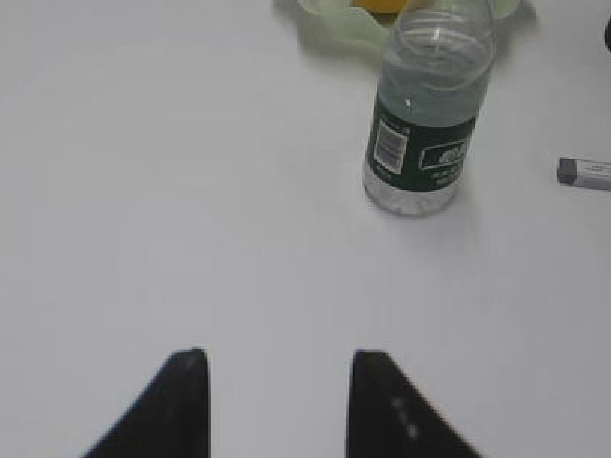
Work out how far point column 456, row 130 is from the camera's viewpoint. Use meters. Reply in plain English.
Point column 456, row 130 is at a depth of 0.410 meters.

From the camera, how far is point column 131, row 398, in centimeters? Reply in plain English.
In camera coordinates, point column 131, row 398 has a depth of 37.2 centimeters.

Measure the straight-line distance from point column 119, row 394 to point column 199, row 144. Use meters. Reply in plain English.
The actual distance between point column 119, row 394 and point column 199, row 144 is close to 0.187 meters.

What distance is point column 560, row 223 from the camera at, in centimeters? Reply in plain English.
Looking through the camera, point column 560, row 223 is about 46.3 centimeters away.

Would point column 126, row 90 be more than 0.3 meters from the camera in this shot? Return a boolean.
True

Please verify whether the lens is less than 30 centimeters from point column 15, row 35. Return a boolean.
False

